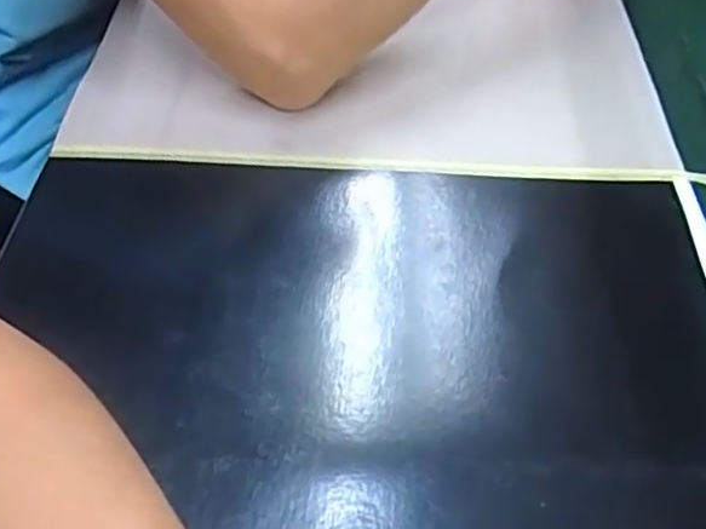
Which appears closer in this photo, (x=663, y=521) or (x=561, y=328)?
(x=663, y=521)

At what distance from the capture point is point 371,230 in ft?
1.295

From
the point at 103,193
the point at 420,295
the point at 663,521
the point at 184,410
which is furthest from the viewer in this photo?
the point at 103,193

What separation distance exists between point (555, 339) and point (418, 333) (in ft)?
0.218

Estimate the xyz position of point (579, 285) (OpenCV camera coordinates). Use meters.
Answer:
(0.117, 0.011, 0.370)

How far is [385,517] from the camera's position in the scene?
296mm

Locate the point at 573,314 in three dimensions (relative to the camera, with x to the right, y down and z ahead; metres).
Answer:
(0.110, 0.025, 0.359)

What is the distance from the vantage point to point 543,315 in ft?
1.185

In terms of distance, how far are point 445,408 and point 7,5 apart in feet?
1.453

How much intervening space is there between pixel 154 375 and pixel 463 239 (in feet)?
0.556

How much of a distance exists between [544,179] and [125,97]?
0.863 ft

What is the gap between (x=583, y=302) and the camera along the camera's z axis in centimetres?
36.4

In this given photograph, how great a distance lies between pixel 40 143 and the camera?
2.050 ft

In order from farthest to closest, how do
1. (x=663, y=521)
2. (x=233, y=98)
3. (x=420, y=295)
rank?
(x=233, y=98), (x=420, y=295), (x=663, y=521)

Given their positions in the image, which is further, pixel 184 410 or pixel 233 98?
pixel 233 98

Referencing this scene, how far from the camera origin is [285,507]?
296 millimetres

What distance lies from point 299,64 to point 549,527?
281 millimetres

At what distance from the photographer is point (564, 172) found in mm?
427

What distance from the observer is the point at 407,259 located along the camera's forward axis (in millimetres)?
385

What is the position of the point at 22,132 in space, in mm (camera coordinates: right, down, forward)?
(-261, -105, 616)

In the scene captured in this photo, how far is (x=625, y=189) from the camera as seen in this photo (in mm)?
420

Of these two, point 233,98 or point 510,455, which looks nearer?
point 510,455
